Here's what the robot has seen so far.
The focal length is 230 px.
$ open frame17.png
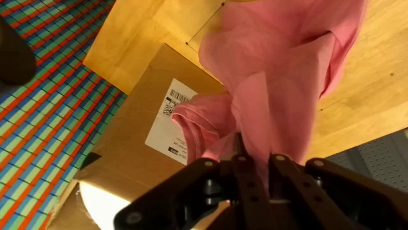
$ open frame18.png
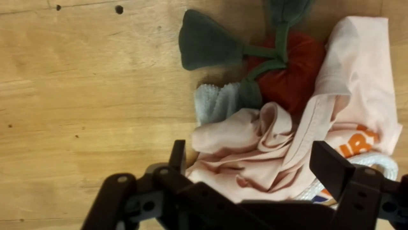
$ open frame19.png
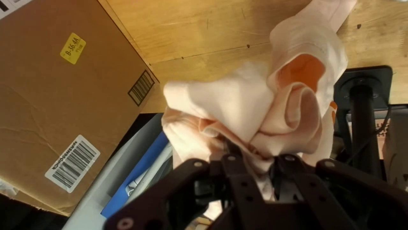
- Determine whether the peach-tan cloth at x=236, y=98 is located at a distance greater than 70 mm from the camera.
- yes
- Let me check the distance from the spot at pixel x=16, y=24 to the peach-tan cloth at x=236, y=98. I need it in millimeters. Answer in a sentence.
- The distance of the spot at pixel x=16, y=24 from the peach-tan cloth at x=236, y=98 is about 354 mm.
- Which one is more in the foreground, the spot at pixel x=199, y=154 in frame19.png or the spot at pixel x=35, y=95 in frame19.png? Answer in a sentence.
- Of the spot at pixel x=199, y=154 in frame19.png and the spot at pixel x=35, y=95 in frame19.png, the lower depth value goes to the spot at pixel x=199, y=154 in frame19.png.
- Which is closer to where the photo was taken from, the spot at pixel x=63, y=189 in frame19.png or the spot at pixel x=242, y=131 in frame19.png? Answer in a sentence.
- Comparing the spot at pixel x=63, y=189 in frame19.png and the spot at pixel x=242, y=131 in frame19.png, the smaller distance from the camera belongs to the spot at pixel x=242, y=131 in frame19.png.
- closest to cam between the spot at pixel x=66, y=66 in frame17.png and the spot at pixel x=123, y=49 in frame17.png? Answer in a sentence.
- When the spot at pixel x=66, y=66 in frame17.png and the spot at pixel x=123, y=49 in frame17.png are compared by distance to the camera, the closer is the spot at pixel x=123, y=49 in frame17.png.
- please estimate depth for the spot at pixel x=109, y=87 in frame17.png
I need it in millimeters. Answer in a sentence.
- Measured from the camera, the spot at pixel x=109, y=87 in frame17.png is 840 mm away.
